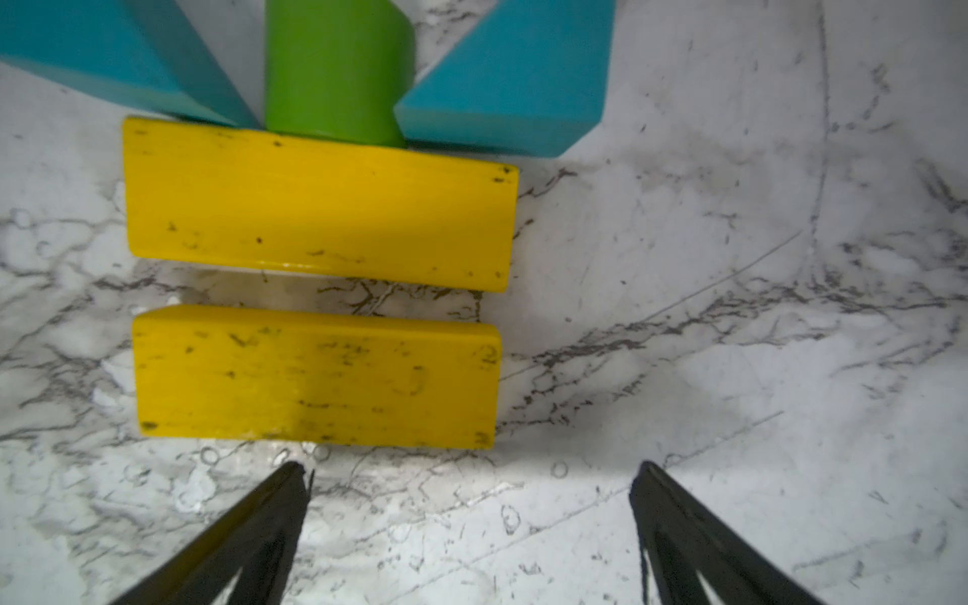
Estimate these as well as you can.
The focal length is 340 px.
Which half of the photo could you skip when looking for the green stub at pixel (338, 45), right or left? right
To keep the yellow bar at pixel (237, 198) in the shot while discarding one half, left or right, which half goes? right
Would turning the camera left reduce the error in centring the yellow bar at pixel (237, 198)? yes
